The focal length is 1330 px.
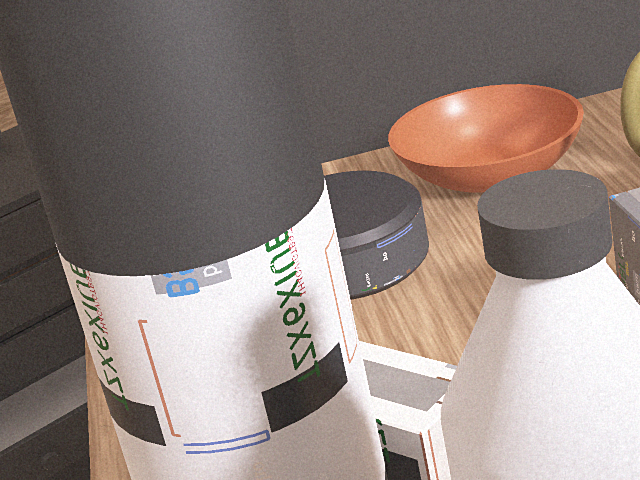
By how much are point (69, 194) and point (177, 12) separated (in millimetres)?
66

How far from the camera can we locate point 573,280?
0.305m

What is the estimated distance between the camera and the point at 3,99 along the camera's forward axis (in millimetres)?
2762

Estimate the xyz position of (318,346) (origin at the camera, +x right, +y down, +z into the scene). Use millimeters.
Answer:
(0, 33, 418)

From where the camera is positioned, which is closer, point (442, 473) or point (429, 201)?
point (442, 473)

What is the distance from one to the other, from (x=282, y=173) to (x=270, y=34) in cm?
4.1

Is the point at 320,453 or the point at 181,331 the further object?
the point at 320,453

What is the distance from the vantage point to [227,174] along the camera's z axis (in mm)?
379

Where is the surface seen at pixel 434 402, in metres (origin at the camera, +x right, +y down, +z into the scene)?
(0.044, 0.063, 0.513)

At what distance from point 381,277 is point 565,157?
0.164 meters

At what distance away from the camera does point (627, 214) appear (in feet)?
1.741

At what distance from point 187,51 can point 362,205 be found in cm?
32.3

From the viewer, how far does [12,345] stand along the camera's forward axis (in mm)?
2026

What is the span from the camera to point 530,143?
0.775 meters

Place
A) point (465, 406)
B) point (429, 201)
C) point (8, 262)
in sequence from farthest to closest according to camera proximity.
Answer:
point (8, 262) > point (429, 201) > point (465, 406)

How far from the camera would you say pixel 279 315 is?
0.404m

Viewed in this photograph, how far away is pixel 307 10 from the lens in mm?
979
